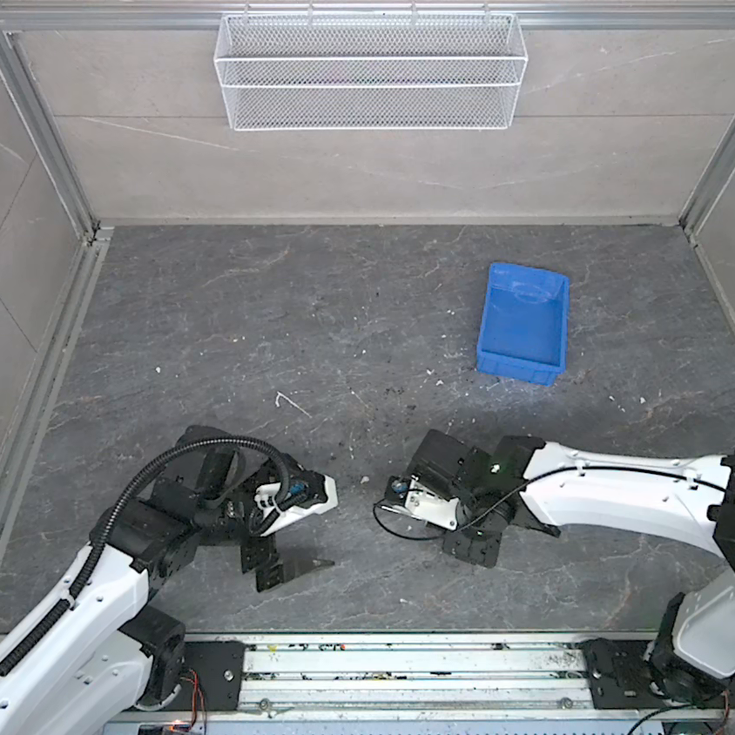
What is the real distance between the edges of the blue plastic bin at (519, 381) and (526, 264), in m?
0.22
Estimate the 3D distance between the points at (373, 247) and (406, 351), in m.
0.24
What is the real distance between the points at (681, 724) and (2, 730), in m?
0.74
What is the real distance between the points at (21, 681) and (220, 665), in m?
0.35
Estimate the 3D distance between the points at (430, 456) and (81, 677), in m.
0.39
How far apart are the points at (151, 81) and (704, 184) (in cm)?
101.0
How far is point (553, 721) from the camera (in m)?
0.73
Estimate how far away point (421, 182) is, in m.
1.20
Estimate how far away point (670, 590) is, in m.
0.82
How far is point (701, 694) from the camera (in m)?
0.65
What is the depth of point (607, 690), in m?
0.74
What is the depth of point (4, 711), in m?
0.44
